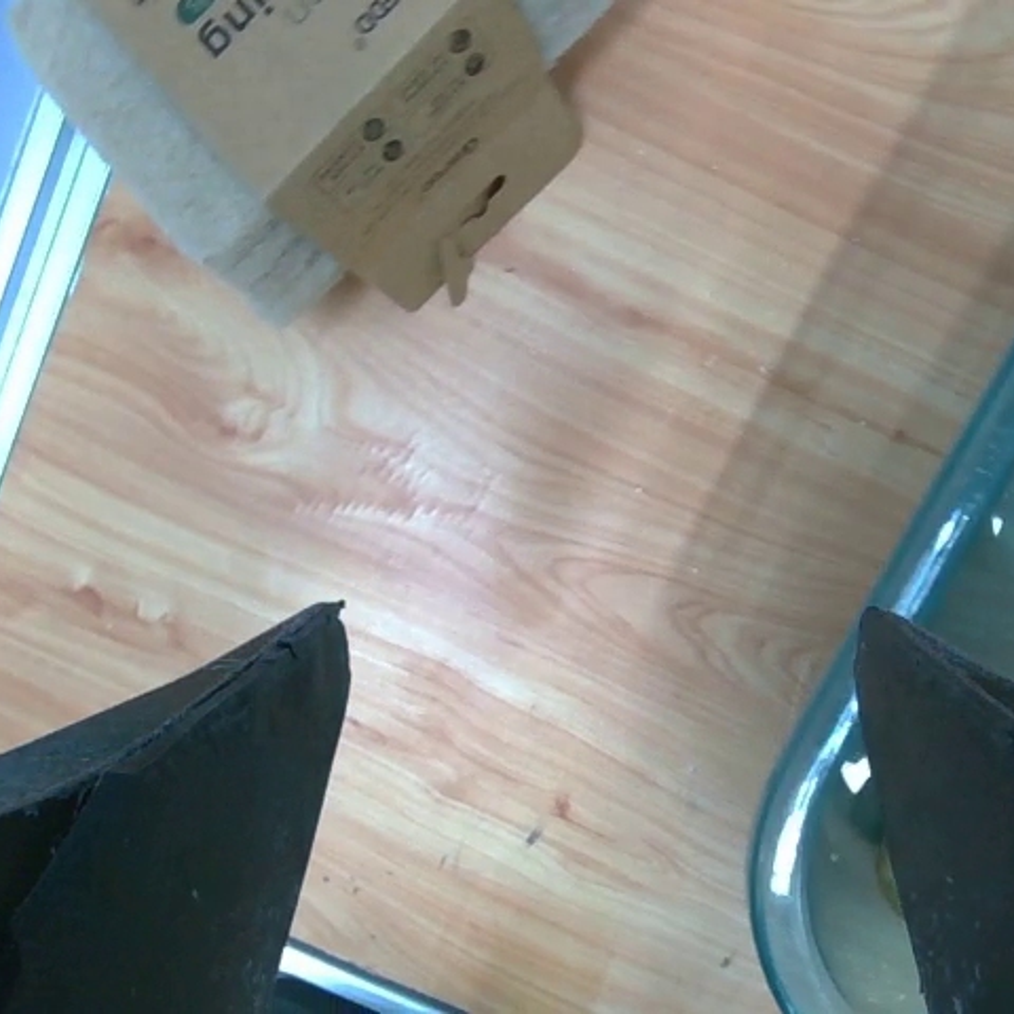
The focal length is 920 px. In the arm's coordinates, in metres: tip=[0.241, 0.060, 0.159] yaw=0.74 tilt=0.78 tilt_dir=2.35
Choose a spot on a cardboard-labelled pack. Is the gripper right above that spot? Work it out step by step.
Cardboard-labelled pack: pixel (330, 106)
Where the gripper would land: (615, 516)
Error right in the image ≈ -0.065 m
Error up in the image ≈ 0.103 m
Image right, in the arm's axes = (cos(yaw), sin(yaw)) = (cos(0.74), sin(0.74)) = (0.738, 0.674)
Image up, in the arm's axes = (-sin(yaw), cos(yaw)) = (-0.674, 0.738)
Move = error right · image right + error up · image up = -0.065 · (0.738, 0.674) + 0.103 · (-0.674, 0.738) = (-0.117, 0.032) m
Goal = tip + move = (0.241, 0.060) + (-0.117, 0.032) = (0.124, 0.092) m
Distance to move = √((-0.117)² + 0.032²) = 0.121 m
Lined up (within 0.02 m)? 0.121 ≥ 0.02, so no
